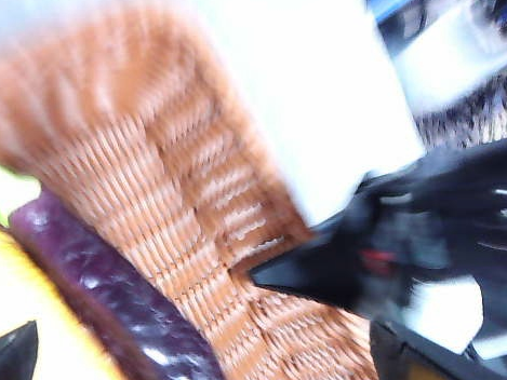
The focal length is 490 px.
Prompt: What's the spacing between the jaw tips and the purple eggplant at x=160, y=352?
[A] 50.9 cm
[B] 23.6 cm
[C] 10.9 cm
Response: C

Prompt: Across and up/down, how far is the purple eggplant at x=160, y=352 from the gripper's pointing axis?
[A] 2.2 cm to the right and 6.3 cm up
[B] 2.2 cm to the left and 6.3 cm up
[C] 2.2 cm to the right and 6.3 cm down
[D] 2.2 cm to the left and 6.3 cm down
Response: D

